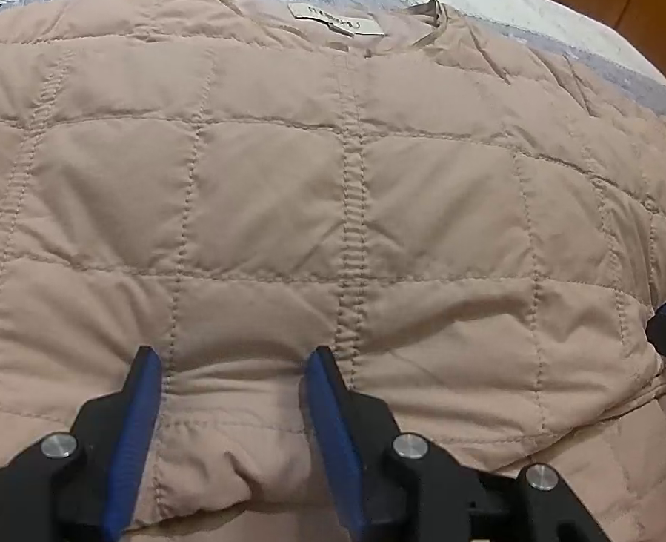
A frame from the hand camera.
Query: By how much does the camera's distance to the spot at pixel (201,259) exceed its distance to the spot at pixel (192,514)?
Result: 1.0 in
Query: Estimate, in the real 3D scene, the distance from the beige quilted jacket at pixel (230,182) to the spot at pixel (321,138).
Result: 1.4 in
Query: Which is the more distant of the beige quilted jacket at pixel (230,182) and the spot at pixel (118,371)?
Result: The beige quilted jacket at pixel (230,182)
Query: If I'm looking through this camera, how far away is the spot at pixel (58,67)?
Result: 5.5 in
Query: Camera-to-spot at pixel (389,509) range?
Result: 2.8 in
